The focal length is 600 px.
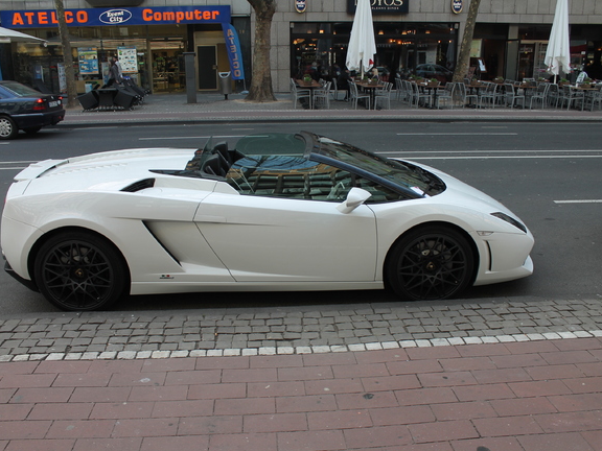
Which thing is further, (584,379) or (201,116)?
(201,116)

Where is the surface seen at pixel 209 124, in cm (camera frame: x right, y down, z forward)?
(-280, -309, 1822)

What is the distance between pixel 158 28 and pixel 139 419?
1086 inches

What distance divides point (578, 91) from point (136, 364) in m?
22.9

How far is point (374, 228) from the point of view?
446 centimetres

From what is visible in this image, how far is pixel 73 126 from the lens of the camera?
58.3ft

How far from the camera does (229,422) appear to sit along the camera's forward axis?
2.99 metres

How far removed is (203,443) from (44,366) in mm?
1257

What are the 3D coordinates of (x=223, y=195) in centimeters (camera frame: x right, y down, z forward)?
(-58, -22, 443)

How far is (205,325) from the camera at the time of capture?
4140mm

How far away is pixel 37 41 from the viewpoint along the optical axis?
23162 mm

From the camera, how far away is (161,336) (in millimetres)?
3955

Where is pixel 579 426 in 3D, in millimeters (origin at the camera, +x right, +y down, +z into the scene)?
(1380, 997, 2957)

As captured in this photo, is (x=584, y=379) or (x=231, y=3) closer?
(x=584, y=379)

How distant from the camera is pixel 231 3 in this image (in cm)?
2721

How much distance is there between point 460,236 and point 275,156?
1598 millimetres

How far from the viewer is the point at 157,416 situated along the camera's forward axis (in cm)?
304

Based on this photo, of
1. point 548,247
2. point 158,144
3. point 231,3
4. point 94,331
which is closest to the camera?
point 94,331

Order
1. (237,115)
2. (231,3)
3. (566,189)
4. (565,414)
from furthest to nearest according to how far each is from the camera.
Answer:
1. (231,3)
2. (237,115)
3. (566,189)
4. (565,414)

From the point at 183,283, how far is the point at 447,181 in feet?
8.55

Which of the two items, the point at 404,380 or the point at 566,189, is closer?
the point at 404,380

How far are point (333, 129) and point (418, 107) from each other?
22.9ft

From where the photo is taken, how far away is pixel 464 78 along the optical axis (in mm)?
23389
